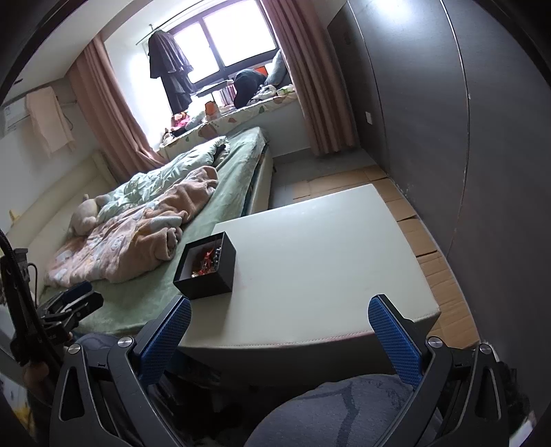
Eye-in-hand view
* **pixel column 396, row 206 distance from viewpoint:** 1.043 m
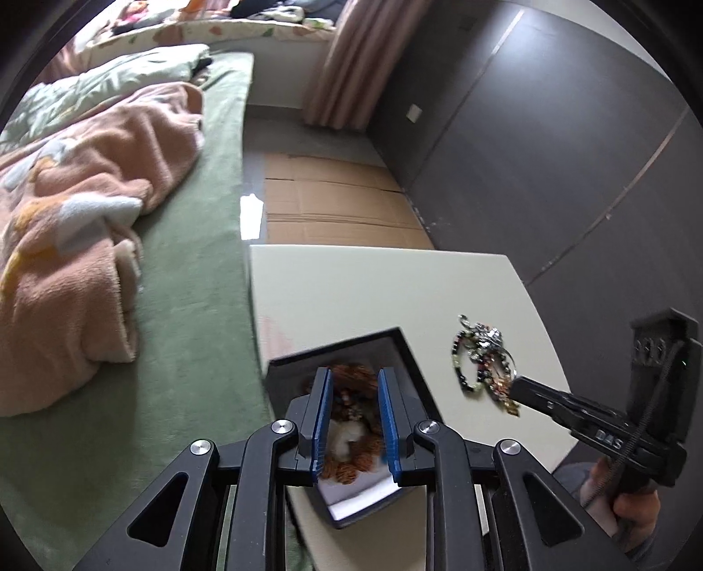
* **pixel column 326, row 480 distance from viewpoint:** 0.172 m
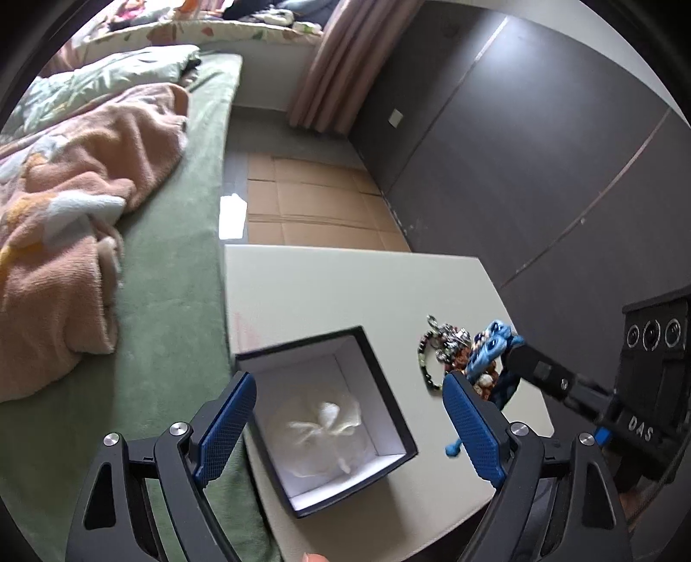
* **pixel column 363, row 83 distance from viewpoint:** 1.183 m
